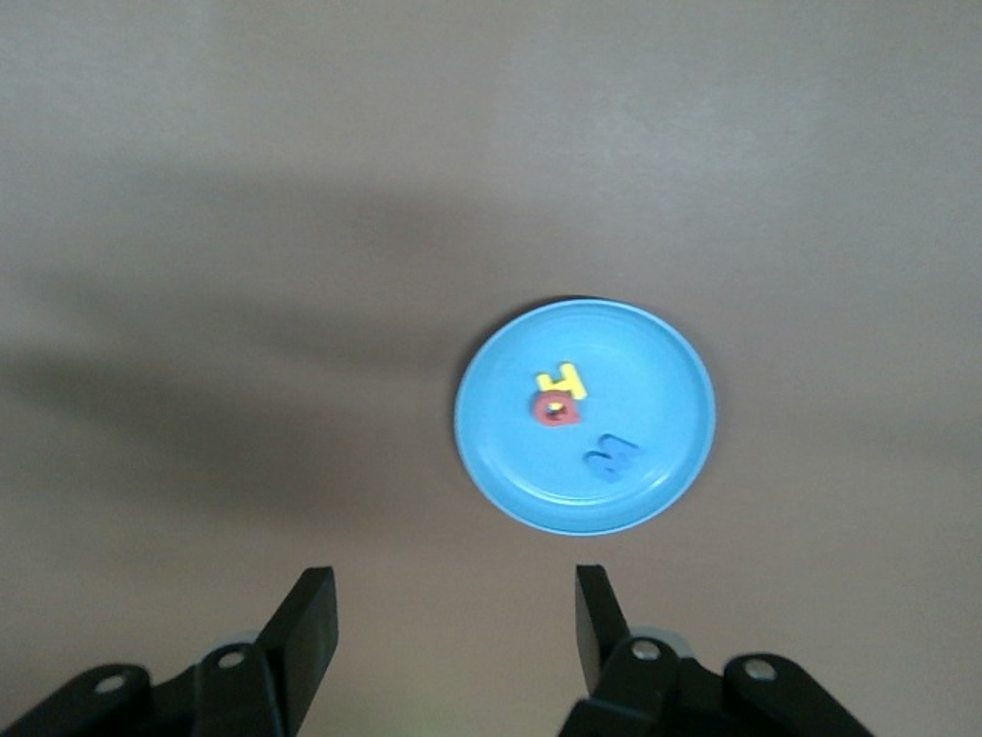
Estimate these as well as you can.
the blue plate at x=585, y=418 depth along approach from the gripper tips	31 centimeters
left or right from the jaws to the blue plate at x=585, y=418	right
